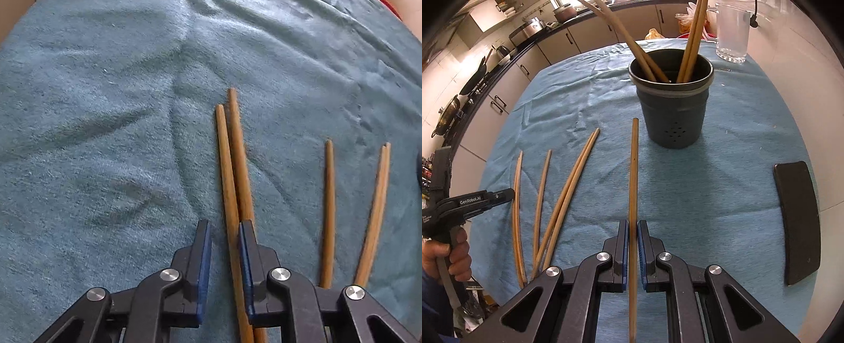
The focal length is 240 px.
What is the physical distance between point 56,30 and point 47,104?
2.45 inches

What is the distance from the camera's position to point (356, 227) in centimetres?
16.1

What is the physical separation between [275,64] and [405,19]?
3.194 ft

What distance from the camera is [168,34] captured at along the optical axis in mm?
147

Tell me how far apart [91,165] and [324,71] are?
0.20m

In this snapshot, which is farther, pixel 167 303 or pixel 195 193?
pixel 195 193

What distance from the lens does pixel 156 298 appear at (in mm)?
65

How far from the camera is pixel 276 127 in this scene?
0.16 metres

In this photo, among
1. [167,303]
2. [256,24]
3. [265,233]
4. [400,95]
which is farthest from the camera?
[400,95]

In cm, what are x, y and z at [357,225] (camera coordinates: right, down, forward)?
(11.5, 4.4, 16.2)

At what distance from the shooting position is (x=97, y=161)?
0.12 metres

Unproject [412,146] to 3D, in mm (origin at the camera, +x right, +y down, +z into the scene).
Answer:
(241, -29, 213)

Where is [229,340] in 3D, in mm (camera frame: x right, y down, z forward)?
(10, 102, 119)

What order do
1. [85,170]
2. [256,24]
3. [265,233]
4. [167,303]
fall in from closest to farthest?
[167,303] → [85,170] → [265,233] → [256,24]

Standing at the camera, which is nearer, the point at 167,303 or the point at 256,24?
the point at 167,303

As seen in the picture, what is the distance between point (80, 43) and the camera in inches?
5.03

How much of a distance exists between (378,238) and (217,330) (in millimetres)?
148

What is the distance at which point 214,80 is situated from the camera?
0.15 m

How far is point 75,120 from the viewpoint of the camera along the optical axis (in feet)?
0.39

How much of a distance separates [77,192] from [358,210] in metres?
0.20

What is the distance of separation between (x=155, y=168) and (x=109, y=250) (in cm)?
5.1

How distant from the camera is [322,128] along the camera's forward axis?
0.17 metres

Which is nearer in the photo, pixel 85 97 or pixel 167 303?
pixel 167 303
